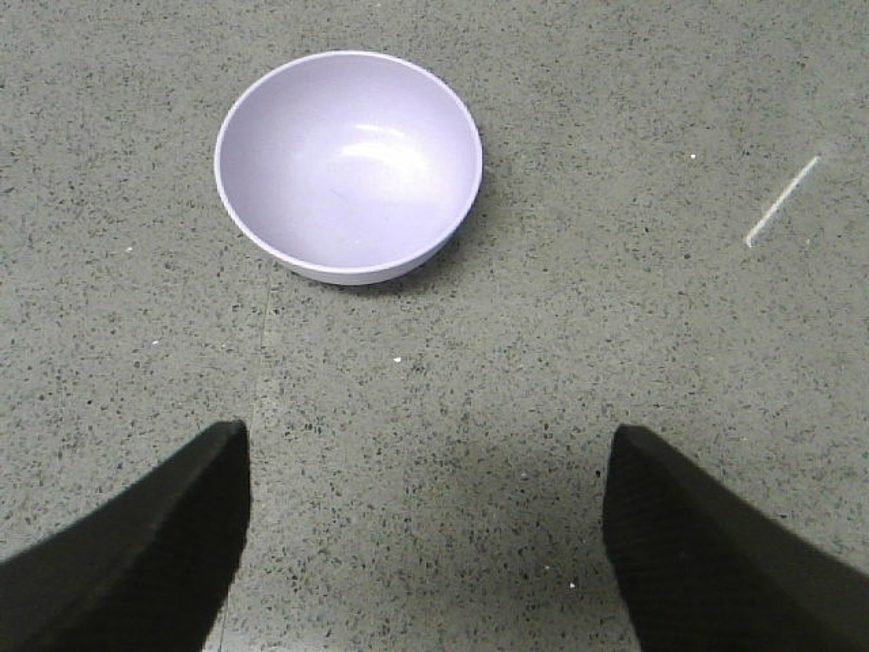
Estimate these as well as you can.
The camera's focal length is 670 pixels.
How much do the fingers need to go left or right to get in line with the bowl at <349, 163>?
Roughly 0.05 m to the left.
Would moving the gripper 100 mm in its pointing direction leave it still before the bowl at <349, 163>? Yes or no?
yes
